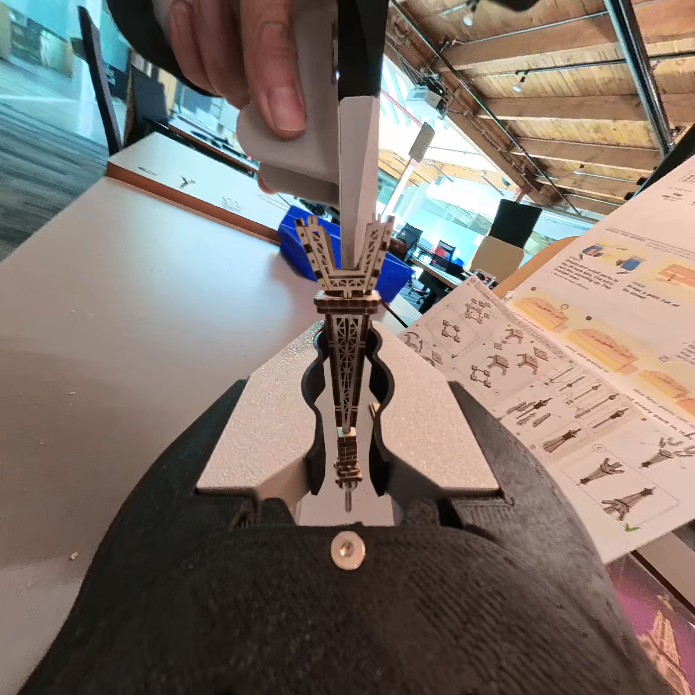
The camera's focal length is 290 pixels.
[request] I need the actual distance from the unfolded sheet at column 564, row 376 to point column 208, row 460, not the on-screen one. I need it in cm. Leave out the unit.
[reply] 40
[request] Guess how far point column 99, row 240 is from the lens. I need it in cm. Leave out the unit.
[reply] 35
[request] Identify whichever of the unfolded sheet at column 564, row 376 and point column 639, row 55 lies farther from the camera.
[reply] point column 639, row 55
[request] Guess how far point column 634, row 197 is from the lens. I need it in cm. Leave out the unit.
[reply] 45
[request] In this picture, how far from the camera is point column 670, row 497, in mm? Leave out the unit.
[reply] 244
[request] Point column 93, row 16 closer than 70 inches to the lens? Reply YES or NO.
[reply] NO
